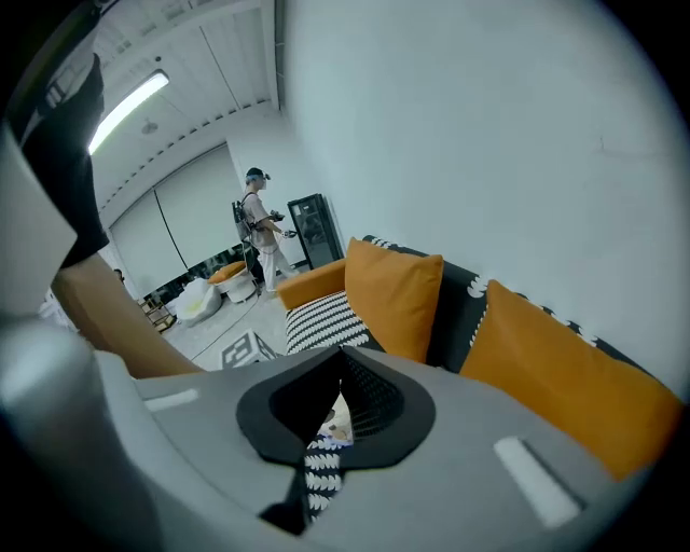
(1) How far away does the point at 410,153 sit from the point where this was shot? [feet]
Solution: 1.4 feet
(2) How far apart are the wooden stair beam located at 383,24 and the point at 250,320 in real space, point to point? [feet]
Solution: I can't find the wooden stair beam in this picture.
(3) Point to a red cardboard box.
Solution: I don't see a red cardboard box.
